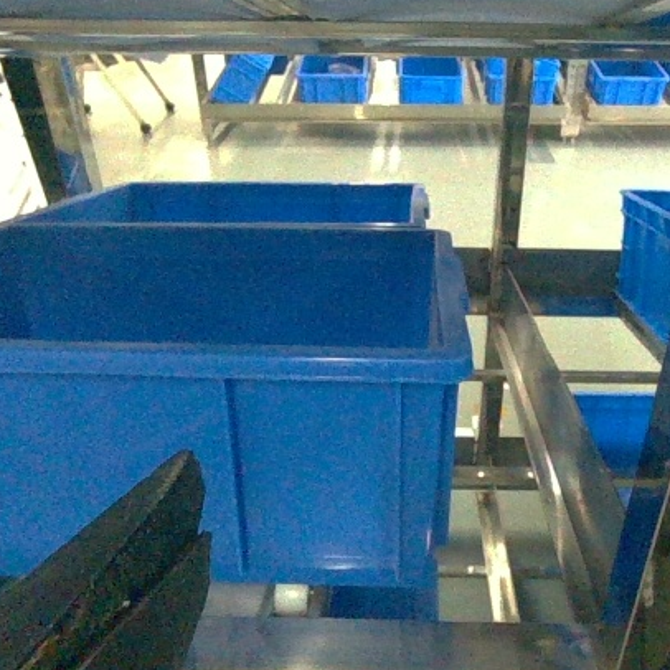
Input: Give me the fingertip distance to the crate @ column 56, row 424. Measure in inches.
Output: 14.7
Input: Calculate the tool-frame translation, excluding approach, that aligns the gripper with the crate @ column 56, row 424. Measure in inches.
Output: left by 8.8, down by 7.4
